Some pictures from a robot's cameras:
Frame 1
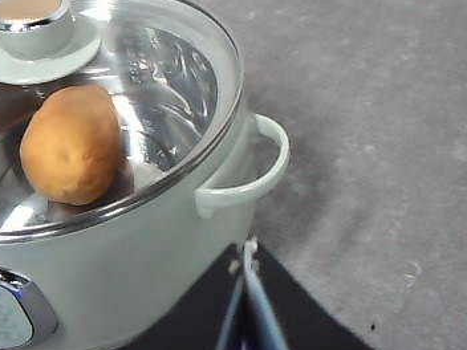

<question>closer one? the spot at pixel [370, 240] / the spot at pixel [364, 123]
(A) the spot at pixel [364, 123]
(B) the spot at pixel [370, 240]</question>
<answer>B</answer>
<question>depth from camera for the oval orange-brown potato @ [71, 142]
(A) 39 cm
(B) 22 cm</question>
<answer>A</answer>
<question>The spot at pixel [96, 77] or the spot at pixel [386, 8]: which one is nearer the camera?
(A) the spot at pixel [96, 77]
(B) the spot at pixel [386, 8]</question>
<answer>A</answer>
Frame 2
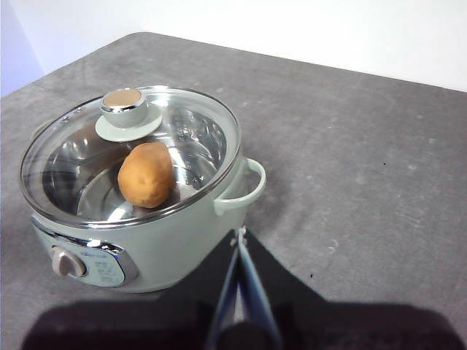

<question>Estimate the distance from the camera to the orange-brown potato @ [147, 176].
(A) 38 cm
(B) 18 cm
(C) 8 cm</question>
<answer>A</answer>
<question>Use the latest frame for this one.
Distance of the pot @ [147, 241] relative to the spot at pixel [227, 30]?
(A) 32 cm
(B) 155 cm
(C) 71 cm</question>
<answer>C</answer>
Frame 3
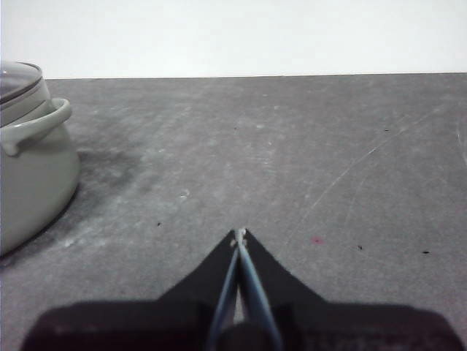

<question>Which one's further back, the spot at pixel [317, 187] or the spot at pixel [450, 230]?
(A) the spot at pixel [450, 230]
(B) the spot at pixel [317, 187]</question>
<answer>B</answer>
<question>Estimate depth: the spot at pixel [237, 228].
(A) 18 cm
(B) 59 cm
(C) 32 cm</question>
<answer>C</answer>
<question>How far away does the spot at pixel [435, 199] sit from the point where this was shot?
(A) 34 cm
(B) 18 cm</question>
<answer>A</answer>
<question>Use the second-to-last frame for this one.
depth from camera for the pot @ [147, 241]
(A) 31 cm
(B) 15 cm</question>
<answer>A</answer>
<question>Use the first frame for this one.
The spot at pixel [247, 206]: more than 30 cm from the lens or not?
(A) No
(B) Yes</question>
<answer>B</answer>
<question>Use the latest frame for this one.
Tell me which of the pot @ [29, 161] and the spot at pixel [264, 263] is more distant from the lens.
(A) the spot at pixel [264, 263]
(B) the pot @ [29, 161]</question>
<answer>B</answer>
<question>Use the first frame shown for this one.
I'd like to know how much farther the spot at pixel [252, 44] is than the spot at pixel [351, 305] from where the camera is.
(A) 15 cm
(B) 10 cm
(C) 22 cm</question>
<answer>C</answer>
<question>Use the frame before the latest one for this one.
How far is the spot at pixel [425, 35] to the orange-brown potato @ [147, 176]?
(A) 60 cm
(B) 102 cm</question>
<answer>A</answer>
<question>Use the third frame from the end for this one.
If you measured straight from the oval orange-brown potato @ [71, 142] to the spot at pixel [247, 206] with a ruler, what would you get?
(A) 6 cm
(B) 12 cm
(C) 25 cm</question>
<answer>B</answer>
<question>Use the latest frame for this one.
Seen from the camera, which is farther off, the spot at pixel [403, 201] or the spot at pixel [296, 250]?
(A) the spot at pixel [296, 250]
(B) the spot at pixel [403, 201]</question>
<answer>B</answer>
